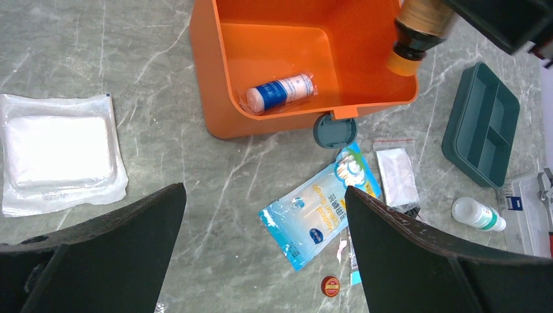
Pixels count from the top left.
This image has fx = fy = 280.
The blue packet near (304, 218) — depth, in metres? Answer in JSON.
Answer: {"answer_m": 0.362}
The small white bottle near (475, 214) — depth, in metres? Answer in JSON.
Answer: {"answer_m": 0.464}
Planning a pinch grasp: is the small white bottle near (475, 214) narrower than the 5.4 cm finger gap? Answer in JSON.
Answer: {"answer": true}
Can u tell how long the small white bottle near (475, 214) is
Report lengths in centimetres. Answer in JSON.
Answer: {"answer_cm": 10.5}
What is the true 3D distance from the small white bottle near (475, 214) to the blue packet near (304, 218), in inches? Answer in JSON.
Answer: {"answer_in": 12.3}
